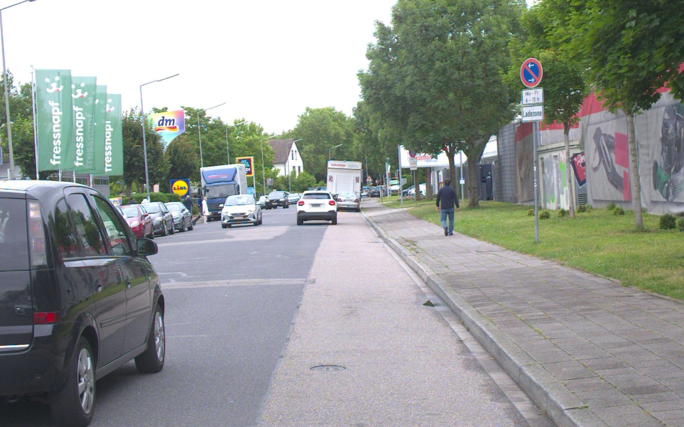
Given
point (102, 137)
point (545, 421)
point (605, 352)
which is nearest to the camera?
point (545, 421)

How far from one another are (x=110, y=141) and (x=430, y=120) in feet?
46.4

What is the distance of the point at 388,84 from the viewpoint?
59517mm

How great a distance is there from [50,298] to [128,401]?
2.09 metres

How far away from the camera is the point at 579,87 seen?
3717cm

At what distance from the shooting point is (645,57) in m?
16.7

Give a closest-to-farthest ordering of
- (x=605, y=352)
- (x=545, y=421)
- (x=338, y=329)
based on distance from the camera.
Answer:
(x=545, y=421), (x=605, y=352), (x=338, y=329)

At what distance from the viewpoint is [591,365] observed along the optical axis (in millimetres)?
10242

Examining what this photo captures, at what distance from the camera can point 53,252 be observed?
25.5 ft

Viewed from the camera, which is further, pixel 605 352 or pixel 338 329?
pixel 338 329

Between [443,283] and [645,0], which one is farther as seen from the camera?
[443,283]

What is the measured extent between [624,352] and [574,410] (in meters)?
2.49

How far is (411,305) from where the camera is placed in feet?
58.4

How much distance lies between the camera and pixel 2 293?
7701 millimetres

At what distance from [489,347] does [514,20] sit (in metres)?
46.8

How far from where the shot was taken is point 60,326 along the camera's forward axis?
306 inches

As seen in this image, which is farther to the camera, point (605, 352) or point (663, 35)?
point (663, 35)

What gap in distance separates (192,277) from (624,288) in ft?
32.5

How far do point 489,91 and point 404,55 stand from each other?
17.7 feet

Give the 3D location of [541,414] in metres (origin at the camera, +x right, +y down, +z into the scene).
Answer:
(1.38, 1.38, 9.24)

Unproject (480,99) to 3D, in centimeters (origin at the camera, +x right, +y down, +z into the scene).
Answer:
(596, -489, 5753)

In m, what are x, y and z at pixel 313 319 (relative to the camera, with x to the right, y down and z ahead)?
(-0.34, 1.25, 15.86)

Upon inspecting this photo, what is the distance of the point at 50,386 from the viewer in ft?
25.3
